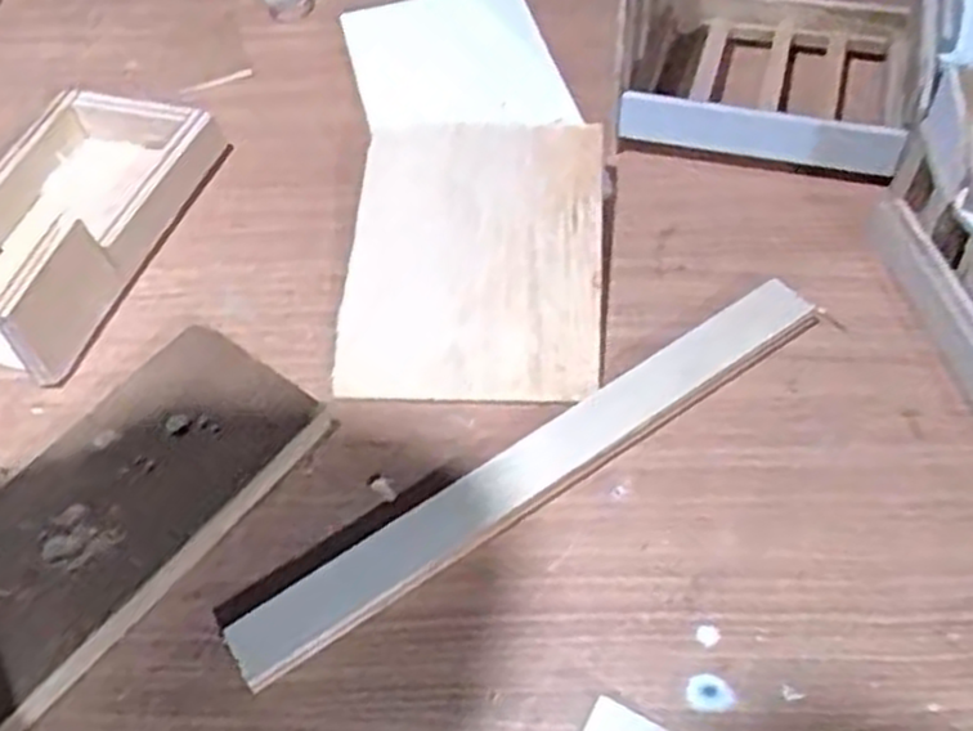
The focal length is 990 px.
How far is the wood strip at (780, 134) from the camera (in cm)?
55.7
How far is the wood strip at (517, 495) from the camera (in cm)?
46.7
